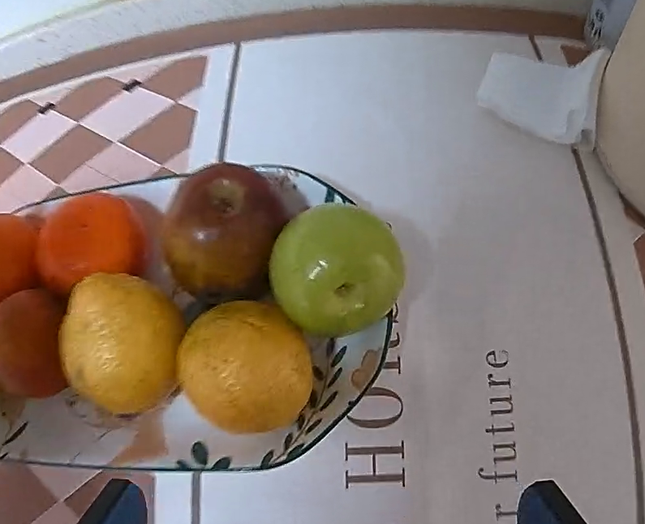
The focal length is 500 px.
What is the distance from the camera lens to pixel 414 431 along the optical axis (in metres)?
0.225

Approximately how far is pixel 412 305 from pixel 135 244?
145 millimetres

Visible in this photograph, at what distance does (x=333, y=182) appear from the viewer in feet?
0.965

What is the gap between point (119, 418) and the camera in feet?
0.764

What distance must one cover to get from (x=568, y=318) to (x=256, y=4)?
12.87 inches

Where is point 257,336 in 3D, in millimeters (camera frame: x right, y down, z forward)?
(-25, 29, 192)

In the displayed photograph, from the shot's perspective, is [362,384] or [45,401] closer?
[362,384]

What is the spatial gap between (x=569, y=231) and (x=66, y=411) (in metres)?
0.300

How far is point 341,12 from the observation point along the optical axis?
37.1 cm

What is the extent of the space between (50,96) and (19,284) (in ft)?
0.722

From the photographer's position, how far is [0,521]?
0.722 ft

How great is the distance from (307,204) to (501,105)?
0.487 feet

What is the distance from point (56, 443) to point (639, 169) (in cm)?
35.7

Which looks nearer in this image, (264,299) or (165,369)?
(165,369)

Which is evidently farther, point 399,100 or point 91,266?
point 399,100

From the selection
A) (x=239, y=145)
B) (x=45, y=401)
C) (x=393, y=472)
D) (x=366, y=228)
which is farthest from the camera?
(x=239, y=145)

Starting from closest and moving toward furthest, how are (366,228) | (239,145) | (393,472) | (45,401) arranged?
(366,228), (393,472), (45,401), (239,145)

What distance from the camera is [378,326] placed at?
223 mm

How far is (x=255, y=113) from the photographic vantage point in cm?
32.8

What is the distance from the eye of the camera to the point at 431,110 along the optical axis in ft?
1.031

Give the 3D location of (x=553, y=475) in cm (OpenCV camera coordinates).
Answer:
(11.3, 10.0, 20.7)

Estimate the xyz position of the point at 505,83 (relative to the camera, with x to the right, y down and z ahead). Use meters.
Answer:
(0.120, -0.124, 0.307)

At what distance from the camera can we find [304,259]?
0.193 meters
